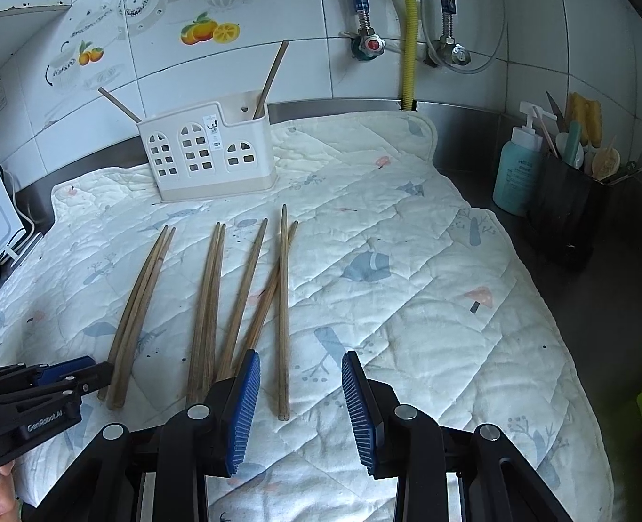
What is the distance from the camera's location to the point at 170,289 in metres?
0.25

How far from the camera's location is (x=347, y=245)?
0.28 metres

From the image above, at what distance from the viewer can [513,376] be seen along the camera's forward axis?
0.15 meters

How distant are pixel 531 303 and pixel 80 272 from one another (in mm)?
509

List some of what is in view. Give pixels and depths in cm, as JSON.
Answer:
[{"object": "teal soap bottle", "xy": [518, 173], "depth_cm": 31.2}, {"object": "holder", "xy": [205, 152], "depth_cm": 36.0}]

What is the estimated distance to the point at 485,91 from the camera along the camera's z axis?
39.6 centimetres

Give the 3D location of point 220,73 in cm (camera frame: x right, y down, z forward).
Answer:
(-15.5, -31.3, 38.4)

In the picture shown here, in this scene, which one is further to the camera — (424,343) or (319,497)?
(424,343)

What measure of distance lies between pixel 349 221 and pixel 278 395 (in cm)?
20.7

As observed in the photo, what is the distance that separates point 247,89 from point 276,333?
404 millimetres

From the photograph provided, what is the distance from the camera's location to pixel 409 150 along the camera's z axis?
1.453 feet

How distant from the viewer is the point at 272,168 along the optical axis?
1.312ft

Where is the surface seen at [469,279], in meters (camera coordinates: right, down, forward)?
(0.131, 0.014, 0.232)

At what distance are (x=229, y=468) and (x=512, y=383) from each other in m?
0.18

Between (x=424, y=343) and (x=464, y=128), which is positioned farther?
(x=464, y=128)

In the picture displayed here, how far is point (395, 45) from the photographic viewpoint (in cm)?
36.3

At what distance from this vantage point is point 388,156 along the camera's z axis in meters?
0.45
